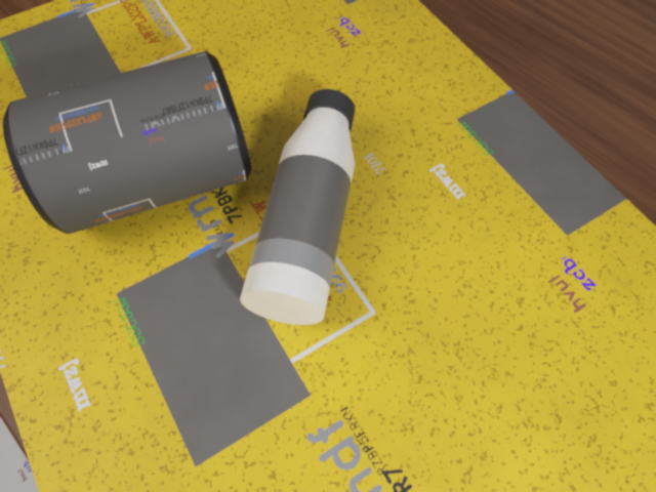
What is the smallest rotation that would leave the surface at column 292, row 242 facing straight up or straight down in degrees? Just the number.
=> 2
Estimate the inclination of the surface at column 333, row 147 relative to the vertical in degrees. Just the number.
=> 63
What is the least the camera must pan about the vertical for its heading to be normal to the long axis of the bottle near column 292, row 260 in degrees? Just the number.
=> 79
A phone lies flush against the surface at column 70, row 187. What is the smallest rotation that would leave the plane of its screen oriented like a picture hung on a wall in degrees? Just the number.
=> 30
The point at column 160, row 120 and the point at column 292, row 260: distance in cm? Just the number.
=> 10
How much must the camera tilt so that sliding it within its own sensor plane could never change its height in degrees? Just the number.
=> 28
